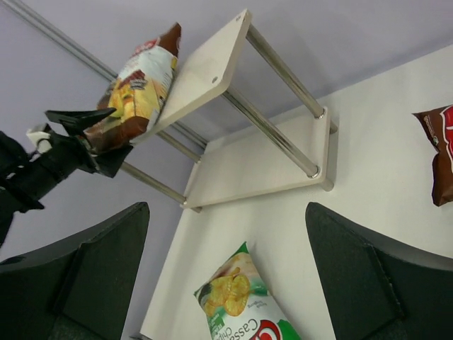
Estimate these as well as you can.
**If the right half of the photo were blacked out, could you still see the brown bag located at (137, 93)?**
yes

**With x increasing rightward, is the step dx from the brown bag located at (137, 93) to the image centre positive?**
yes

